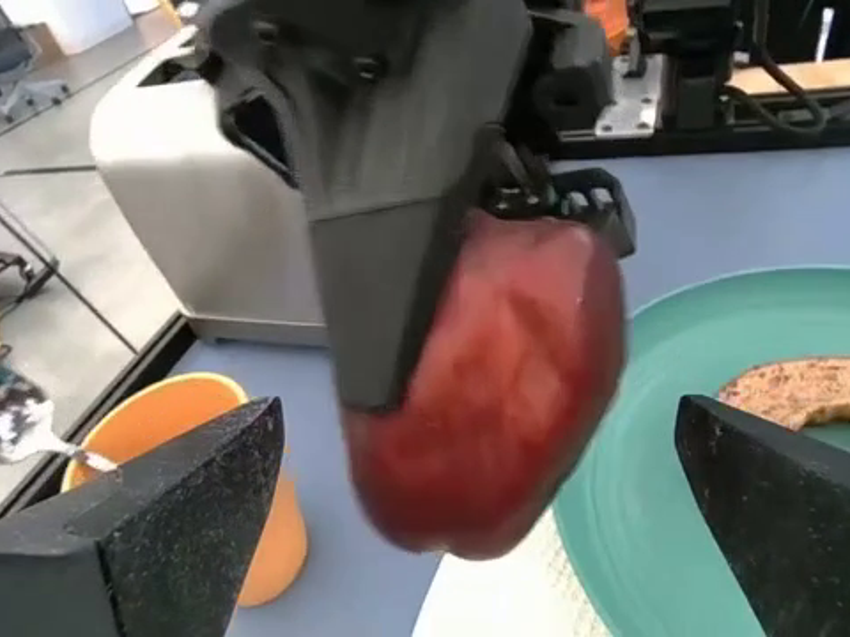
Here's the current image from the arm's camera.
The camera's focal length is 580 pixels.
- If the image is split into two equal columns numbered 0 and 1 from the right, which holds the orange cup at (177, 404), column 1 or column 0?
- column 1
- Dragging both straight at the camera, does the orange cup reach it before the fruit at (464, 459)?
- no
- Would a robot be mistaken if it reported that the orange cup appears right of the fruit at (464, 459) in the camera image?
- yes
- Dragging both straight at the camera, does the orange cup reach it before the fruit at (464, 459)?
- no
